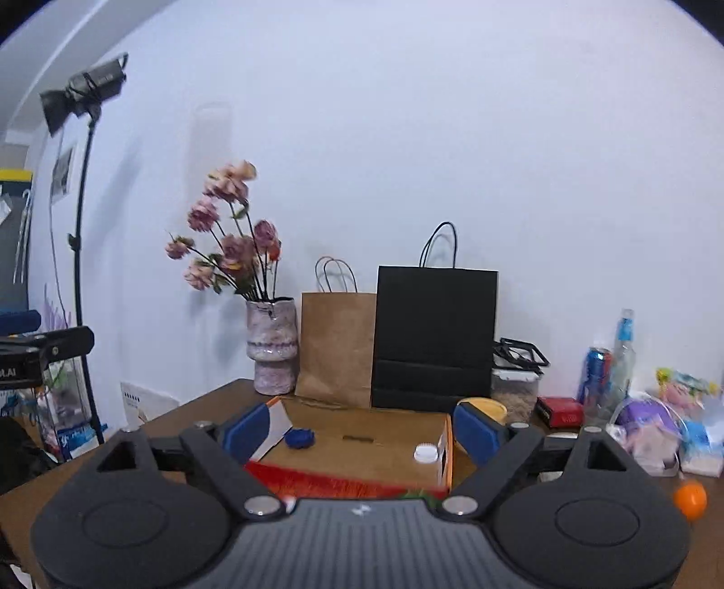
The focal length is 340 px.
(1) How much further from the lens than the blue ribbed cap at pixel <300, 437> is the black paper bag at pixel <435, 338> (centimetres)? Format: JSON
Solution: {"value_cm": 10.2}
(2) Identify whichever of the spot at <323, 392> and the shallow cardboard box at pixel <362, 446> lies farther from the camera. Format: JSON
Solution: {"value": "spot at <323, 392>"}
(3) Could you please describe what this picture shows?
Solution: The picture shows a table against a white wall with a vase of pink flowers, two paper bags, an open cardboard box and assorted items, seen past dark gripper fingers with blue parts.
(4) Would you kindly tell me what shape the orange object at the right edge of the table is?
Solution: The orange object is round, like a ball.
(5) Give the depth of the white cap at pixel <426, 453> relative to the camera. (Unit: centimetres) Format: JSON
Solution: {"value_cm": 54.3}
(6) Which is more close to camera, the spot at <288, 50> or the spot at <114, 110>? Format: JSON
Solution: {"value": "spot at <288, 50>"}
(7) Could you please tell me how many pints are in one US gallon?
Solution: There are 8 pints in one US gallon.
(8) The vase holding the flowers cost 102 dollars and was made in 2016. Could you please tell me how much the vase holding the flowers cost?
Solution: The vase cost 102 dollars.
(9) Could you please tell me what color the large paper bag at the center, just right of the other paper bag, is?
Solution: That paper bag is black.
